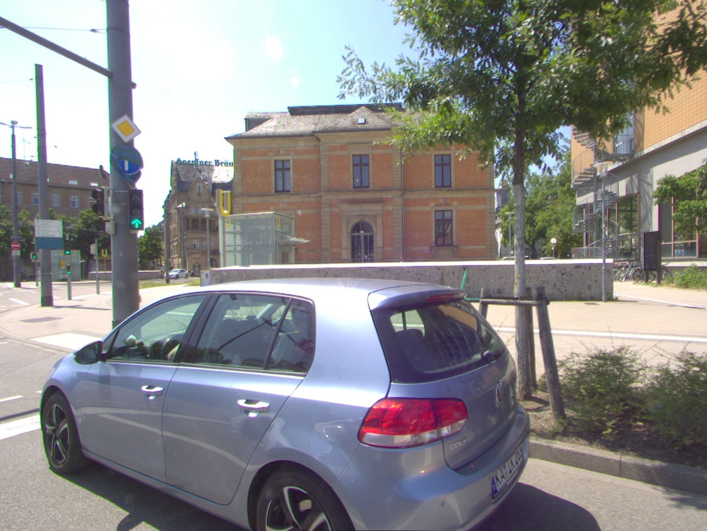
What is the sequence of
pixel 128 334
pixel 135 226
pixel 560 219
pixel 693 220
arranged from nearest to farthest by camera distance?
pixel 128 334
pixel 135 226
pixel 693 220
pixel 560 219

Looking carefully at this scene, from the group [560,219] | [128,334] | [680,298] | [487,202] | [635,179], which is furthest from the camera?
[560,219]

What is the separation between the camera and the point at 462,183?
32393mm

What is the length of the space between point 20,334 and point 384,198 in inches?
949

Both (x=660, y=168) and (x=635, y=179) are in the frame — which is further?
(x=635, y=179)

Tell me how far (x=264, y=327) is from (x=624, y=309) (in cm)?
1094

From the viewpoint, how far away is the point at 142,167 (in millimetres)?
9418

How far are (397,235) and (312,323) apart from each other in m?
29.1

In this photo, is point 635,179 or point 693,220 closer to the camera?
point 693,220

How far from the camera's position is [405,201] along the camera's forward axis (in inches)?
1296

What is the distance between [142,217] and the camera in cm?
919

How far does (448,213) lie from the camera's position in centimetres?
3295

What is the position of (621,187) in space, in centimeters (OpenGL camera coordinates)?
(1861, 519, -2914)

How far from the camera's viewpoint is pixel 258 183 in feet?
113

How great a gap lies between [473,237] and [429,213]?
3.77m

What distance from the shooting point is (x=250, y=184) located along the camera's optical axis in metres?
34.4

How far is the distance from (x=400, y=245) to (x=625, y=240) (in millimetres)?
16097

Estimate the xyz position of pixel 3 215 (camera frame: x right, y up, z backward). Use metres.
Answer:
(-51.79, 7.07, -68.11)

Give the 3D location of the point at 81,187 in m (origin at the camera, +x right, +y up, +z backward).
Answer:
(-48.19, 13.29, -80.51)

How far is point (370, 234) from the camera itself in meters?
32.7

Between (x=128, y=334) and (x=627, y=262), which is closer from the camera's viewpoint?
(x=128, y=334)

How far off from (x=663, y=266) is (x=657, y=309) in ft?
50.4

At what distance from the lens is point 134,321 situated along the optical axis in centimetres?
318
